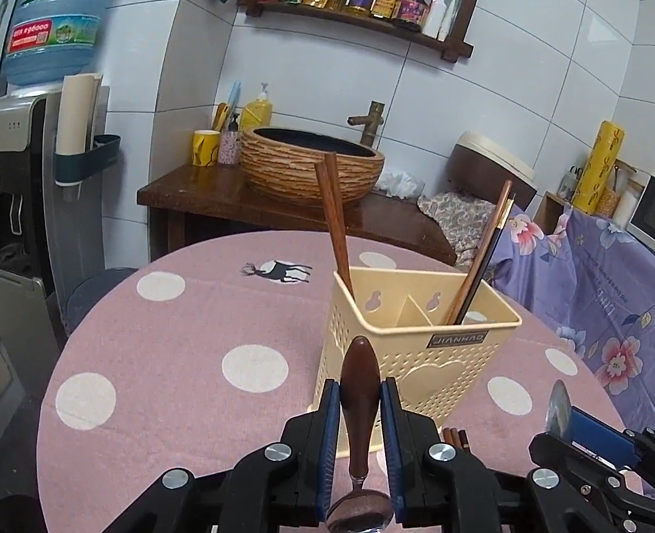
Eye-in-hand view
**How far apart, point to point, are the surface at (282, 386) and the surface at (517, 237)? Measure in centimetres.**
68.0 centimetres or so.

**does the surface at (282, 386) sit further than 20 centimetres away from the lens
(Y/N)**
Y

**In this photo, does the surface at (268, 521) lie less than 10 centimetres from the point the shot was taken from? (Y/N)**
Y

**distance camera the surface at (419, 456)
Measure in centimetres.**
7.3 centimetres or so.

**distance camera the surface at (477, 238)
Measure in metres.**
Roughly 0.808 metres.

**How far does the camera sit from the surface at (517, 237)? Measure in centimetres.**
It's about 73.1 centimetres away.

